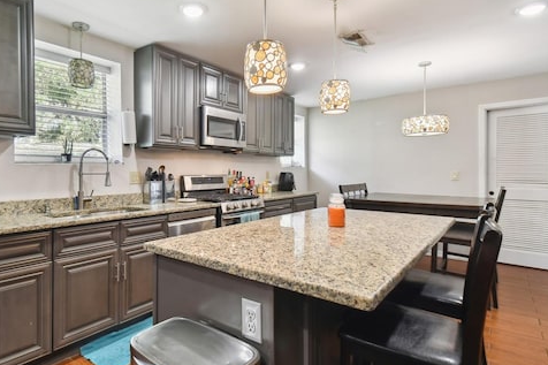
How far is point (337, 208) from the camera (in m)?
1.755
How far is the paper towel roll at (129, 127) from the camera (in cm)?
293.4
